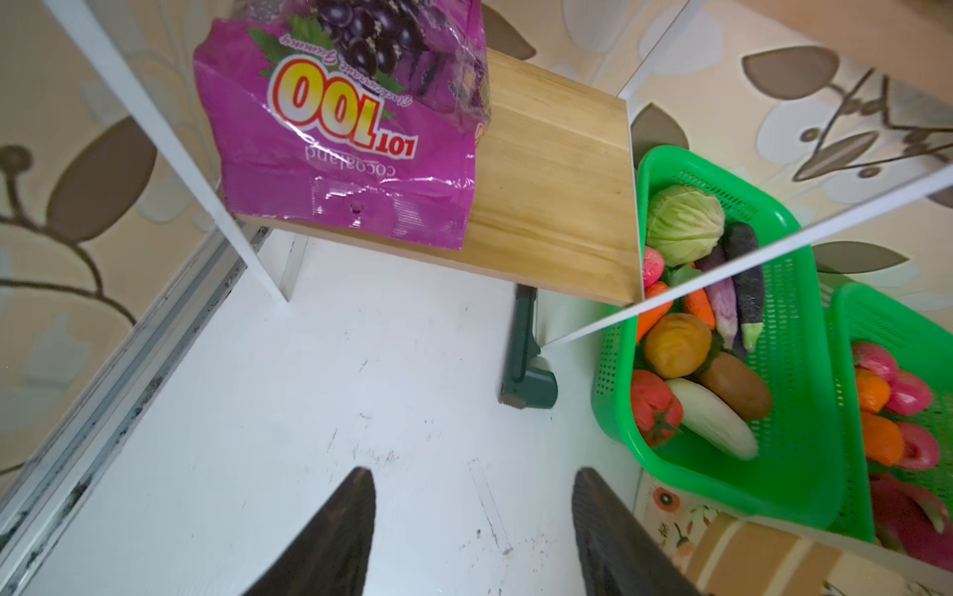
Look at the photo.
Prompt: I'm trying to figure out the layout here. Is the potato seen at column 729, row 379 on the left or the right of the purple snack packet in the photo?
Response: right

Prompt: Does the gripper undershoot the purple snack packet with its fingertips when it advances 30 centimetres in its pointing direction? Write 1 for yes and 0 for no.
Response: 0

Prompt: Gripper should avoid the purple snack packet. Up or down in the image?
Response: down

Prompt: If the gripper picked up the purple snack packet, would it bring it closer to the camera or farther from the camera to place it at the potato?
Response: farther

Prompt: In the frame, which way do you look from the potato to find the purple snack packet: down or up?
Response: up

